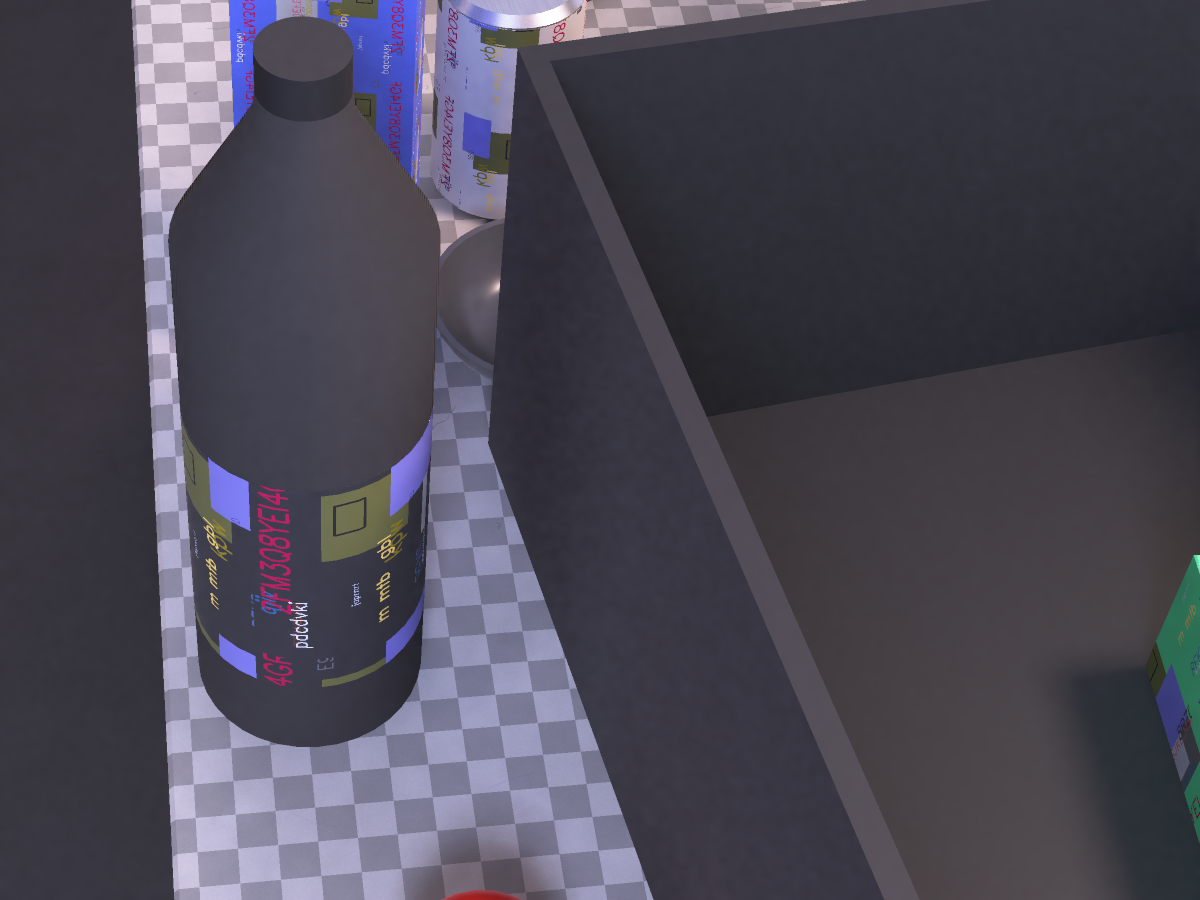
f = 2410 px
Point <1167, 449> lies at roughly 106.6 centimetres from the camera.
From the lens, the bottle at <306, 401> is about 77.9 centimetres away.
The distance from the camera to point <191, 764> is 92.1 centimetres.
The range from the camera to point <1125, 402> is 108.3 centimetres.
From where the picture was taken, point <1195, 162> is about 102.5 centimetres away.
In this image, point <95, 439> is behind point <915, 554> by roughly 102.0 centimetres.
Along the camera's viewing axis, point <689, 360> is 102.3 centimetres out.
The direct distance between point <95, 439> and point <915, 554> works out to 116.4 centimetres.
